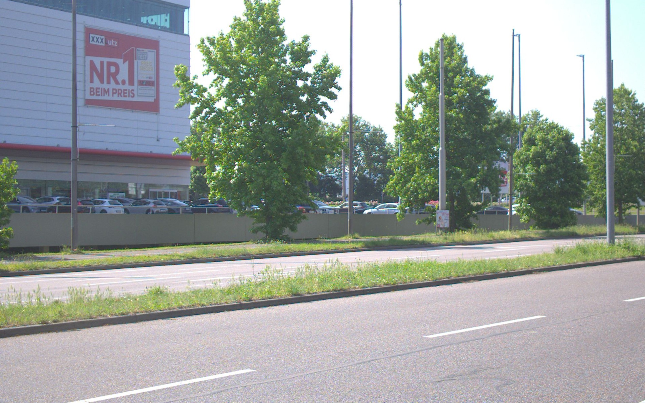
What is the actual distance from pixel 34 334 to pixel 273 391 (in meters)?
4.28

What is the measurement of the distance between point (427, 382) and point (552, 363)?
1735mm

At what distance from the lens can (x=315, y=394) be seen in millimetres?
9216

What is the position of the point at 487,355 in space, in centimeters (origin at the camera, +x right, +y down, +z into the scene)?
(168, 158, 1157)

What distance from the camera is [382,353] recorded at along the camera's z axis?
11.6 meters

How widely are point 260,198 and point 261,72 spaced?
534 centimetres

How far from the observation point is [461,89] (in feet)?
195

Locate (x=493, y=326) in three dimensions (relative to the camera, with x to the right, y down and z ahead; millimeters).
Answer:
(2139, 1582, 14212)

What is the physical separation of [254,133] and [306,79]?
318 centimetres

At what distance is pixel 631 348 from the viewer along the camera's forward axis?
1226cm

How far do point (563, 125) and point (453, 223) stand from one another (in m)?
17.6

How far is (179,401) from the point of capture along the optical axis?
8.84 m

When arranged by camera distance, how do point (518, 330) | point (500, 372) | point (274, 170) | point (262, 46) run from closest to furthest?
point (500, 372)
point (518, 330)
point (274, 170)
point (262, 46)

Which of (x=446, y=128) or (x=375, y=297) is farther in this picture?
(x=446, y=128)

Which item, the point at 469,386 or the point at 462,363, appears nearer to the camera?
the point at 469,386

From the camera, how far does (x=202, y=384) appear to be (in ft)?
32.0

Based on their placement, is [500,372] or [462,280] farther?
[462,280]

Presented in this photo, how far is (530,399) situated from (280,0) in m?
39.8

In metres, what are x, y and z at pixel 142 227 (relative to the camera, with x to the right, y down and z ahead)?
(-7.44, 1.26, 48.09)

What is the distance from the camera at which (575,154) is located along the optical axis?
232 feet

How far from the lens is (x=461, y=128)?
59706 millimetres

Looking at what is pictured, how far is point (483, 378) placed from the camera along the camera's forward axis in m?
10.0

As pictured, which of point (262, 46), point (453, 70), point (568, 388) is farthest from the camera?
point (453, 70)
